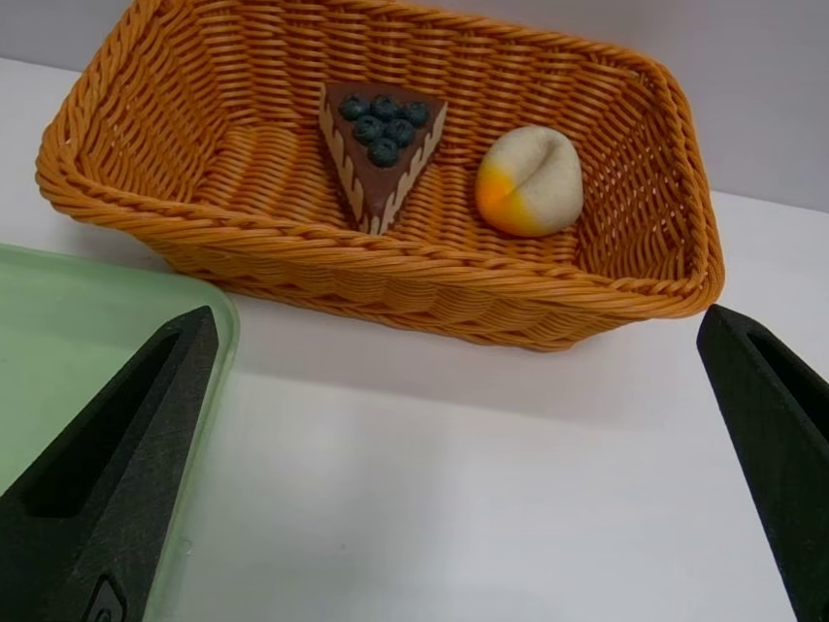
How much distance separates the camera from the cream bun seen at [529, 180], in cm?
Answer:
35.3
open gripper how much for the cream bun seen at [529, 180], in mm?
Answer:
60
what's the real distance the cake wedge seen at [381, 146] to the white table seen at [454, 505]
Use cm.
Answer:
18.5
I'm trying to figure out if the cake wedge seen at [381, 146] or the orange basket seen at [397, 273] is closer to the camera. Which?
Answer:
orange basket
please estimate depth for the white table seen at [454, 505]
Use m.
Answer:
0.289
